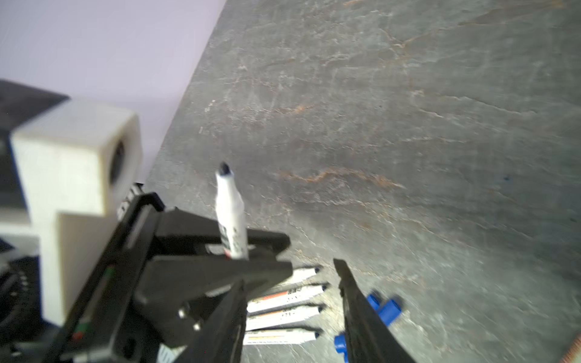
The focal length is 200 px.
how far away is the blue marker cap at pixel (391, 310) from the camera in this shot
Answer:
In camera coordinates, the blue marker cap at pixel (391, 310) has a depth of 7.4 inches.
